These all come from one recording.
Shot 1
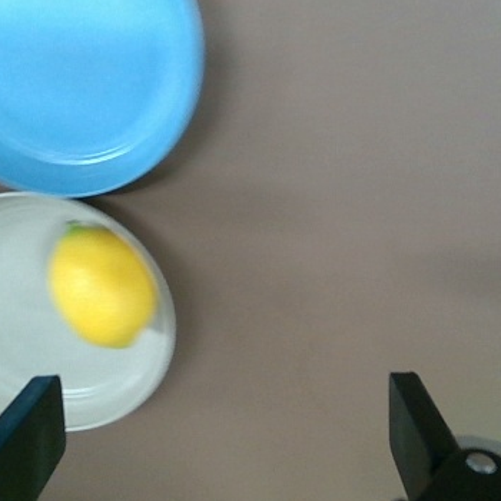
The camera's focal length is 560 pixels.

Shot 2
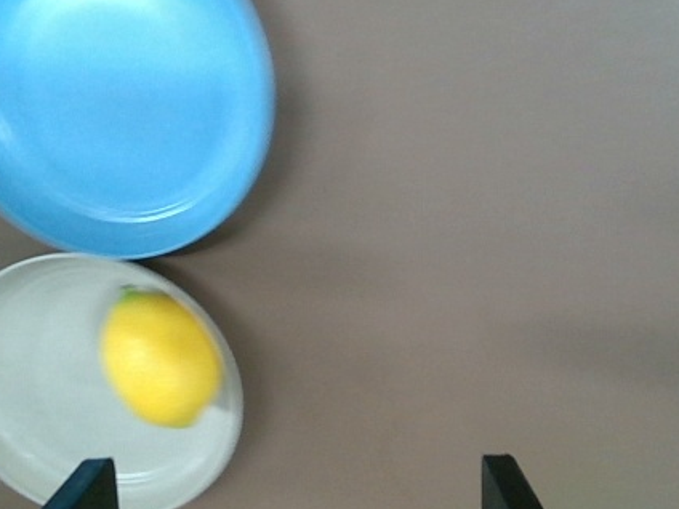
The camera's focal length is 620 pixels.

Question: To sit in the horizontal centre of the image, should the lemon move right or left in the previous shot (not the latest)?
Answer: Right

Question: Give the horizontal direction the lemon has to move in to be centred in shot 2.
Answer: Right

